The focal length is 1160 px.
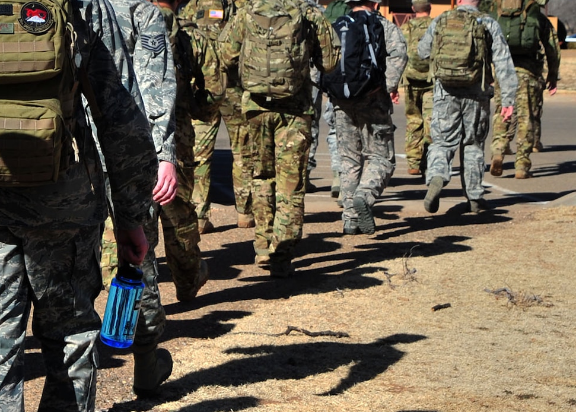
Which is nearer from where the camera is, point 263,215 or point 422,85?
point 263,215

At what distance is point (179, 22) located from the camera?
8222 mm

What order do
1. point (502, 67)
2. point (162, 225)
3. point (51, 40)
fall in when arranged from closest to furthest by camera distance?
point (51, 40) < point (162, 225) < point (502, 67)

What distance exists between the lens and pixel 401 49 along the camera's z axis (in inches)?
452

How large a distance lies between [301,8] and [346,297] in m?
2.07

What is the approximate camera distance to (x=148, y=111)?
5344mm

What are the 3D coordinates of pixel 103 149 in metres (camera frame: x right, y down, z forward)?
(-0.64, -0.19, 3.96)

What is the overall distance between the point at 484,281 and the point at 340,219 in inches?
115

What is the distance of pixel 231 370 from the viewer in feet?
20.7

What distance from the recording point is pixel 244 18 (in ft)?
27.2

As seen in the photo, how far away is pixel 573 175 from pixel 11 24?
39.8 ft

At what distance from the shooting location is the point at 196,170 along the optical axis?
9.52m

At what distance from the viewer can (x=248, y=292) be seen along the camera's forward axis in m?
8.14

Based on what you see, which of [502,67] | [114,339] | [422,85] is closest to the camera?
[114,339]

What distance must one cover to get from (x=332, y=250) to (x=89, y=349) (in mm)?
5908

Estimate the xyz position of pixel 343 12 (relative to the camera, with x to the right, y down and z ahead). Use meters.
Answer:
(0.64, -2.23, 13.29)

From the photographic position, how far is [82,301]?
387cm

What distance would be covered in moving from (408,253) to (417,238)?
77 cm

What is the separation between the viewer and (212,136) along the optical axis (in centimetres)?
942

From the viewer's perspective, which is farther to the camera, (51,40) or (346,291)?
(346,291)

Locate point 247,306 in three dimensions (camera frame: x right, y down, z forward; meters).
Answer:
(-0.27, 0.66, 7.76)

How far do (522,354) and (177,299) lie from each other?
7.76ft
